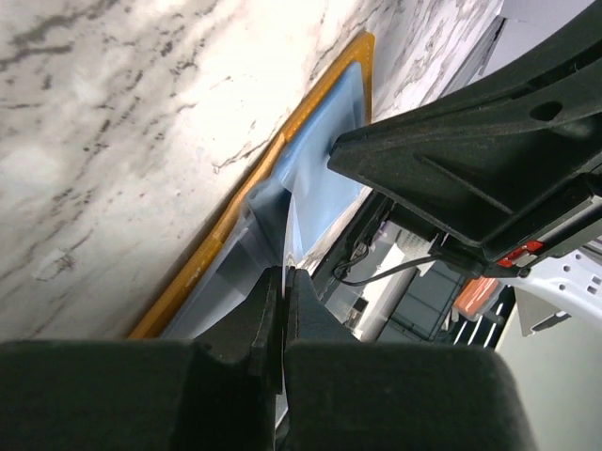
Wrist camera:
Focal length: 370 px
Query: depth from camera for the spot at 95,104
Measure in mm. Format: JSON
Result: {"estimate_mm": 65}
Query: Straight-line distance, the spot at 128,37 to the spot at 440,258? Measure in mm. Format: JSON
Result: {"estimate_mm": 371}
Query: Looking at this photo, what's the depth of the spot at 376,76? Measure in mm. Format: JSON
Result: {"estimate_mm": 190}
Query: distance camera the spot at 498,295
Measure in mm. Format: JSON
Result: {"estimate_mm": 2441}
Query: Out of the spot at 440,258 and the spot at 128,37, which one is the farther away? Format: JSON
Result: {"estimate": "spot at 440,258"}
